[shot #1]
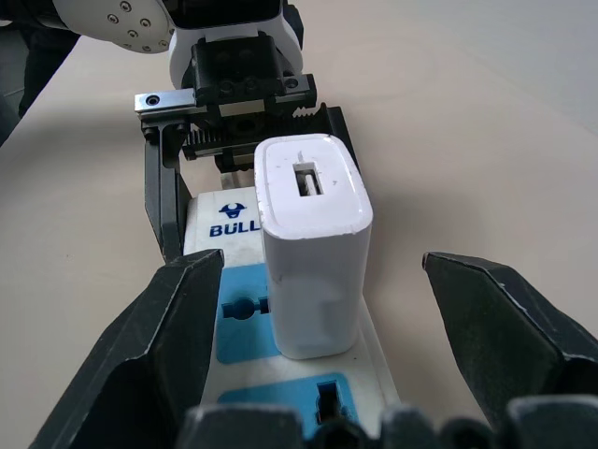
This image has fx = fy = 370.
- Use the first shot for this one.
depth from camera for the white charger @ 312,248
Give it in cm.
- Close to 8.3 cm.
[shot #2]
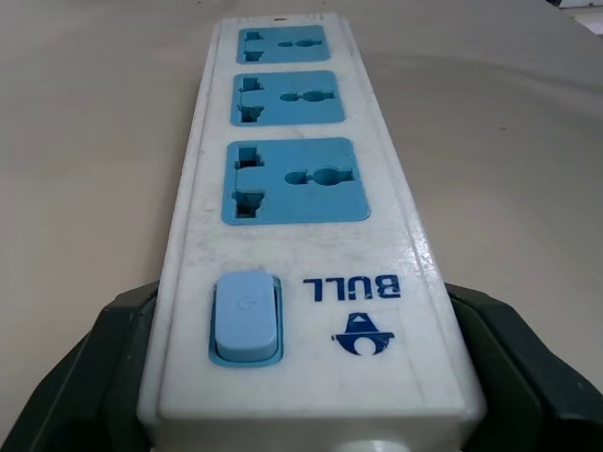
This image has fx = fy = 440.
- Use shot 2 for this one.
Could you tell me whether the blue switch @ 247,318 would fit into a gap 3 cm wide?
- Yes
